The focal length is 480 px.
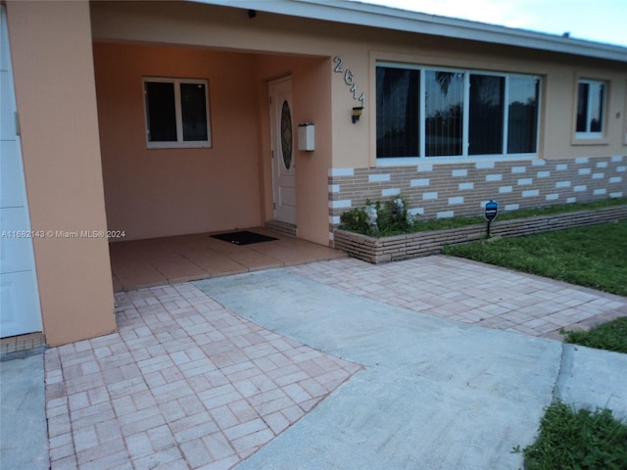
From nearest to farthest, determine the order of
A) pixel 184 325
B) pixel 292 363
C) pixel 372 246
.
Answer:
1. pixel 292 363
2. pixel 184 325
3. pixel 372 246

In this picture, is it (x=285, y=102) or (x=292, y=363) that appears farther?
(x=285, y=102)

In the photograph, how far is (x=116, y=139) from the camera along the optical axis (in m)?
7.26

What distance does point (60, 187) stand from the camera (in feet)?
12.3

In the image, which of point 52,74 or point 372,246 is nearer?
point 52,74

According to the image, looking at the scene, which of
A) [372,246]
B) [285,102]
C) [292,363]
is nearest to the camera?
[292,363]

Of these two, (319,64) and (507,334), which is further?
(319,64)

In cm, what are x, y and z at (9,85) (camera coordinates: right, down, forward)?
(-230, -113, 360)

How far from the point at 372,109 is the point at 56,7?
171 inches

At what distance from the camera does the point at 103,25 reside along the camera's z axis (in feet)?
16.7

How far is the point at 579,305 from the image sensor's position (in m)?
4.64

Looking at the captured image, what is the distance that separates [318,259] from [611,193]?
765cm

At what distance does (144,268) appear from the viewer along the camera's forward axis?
5.80 m

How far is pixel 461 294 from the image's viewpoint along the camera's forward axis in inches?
197

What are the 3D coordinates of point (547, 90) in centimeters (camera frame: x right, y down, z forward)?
(439, -272, 895)

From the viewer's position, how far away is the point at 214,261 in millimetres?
6137

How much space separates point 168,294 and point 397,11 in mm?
4680

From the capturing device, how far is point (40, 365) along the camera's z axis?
3514 mm

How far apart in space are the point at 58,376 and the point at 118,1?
3919mm

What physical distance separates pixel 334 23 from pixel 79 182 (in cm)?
416

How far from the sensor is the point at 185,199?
7.95m

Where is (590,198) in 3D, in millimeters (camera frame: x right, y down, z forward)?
(5782, -768, 9953)

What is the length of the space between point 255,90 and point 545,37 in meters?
5.00
